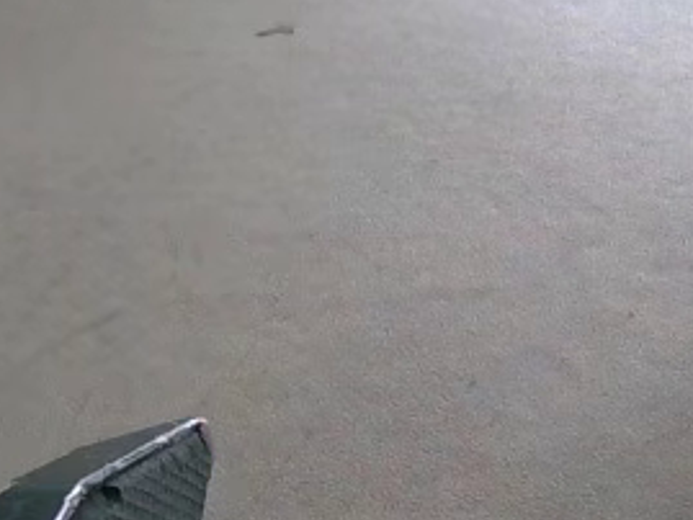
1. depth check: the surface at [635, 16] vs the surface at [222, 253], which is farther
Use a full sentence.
Between the surface at [635, 16] and the surface at [222, 253], the object deeper in the scene is the surface at [635, 16].
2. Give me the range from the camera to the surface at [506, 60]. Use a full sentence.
The distance between the lens and the surface at [506, 60] is 0.217 m.
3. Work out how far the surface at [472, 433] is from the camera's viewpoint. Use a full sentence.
The camera sees the surface at [472, 433] at a depth of 0.143 m.
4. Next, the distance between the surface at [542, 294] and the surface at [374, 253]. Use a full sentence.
distance from the surface at [542, 294] to the surface at [374, 253] is roughly 0.031 m
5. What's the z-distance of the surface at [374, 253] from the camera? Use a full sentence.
The image puts the surface at [374, 253] at a depth of 0.176 m.
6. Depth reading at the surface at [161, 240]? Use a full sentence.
Looking through the camera, the surface at [161, 240] is about 0.186 m away.
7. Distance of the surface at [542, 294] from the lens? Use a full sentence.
Along the camera's viewing axis, the surface at [542, 294] is 0.162 m out.
